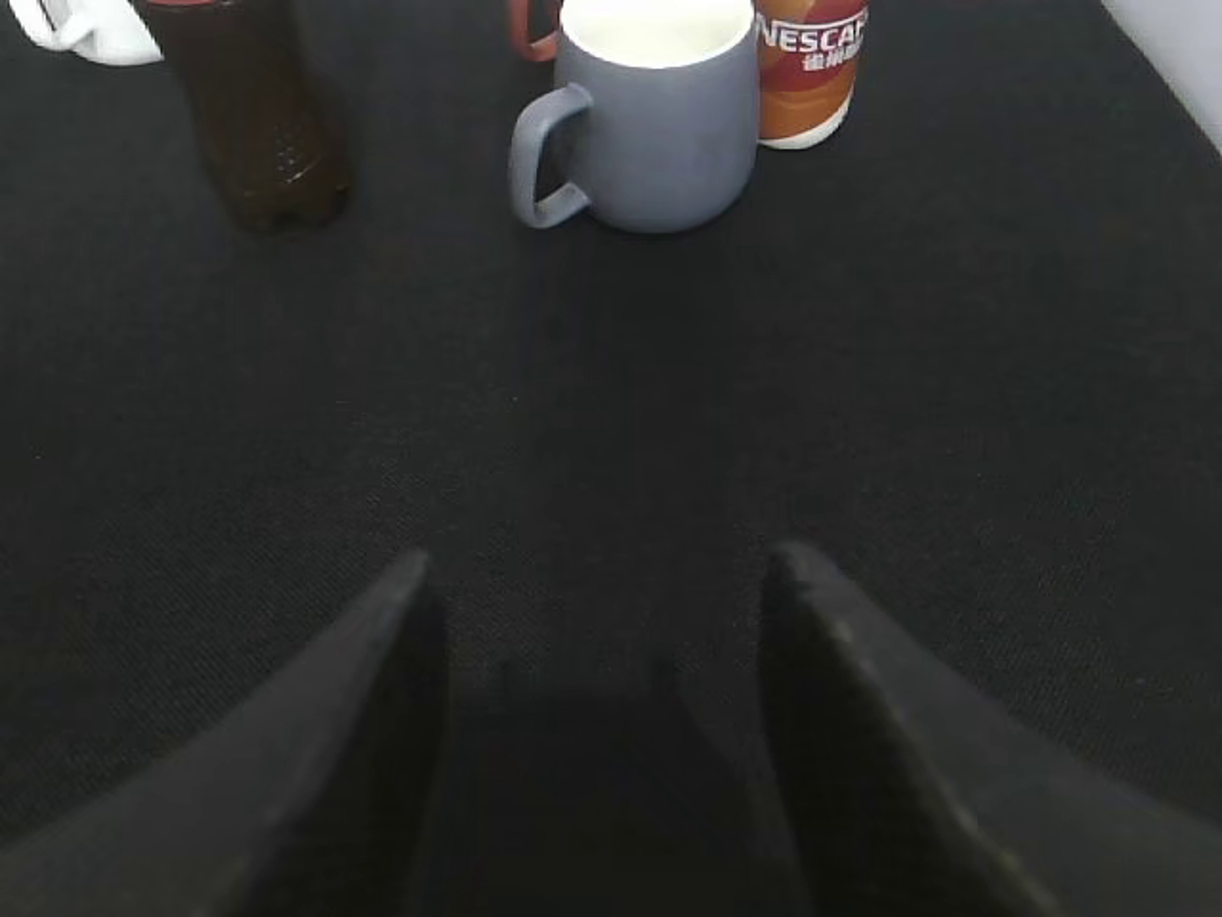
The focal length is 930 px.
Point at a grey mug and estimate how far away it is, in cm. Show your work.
Location: (650, 115)
Opposite edges: (520, 116), (757, 116)
Apparent span = 757 - 520 = 237 px
Actual span ~ 9.4 cm
Depth = focal length * actual span / apparent span = 930 * 9.4 / 237 = 36.9 cm
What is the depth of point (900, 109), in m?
0.424
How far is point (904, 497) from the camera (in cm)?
30.8
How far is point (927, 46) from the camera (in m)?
0.450
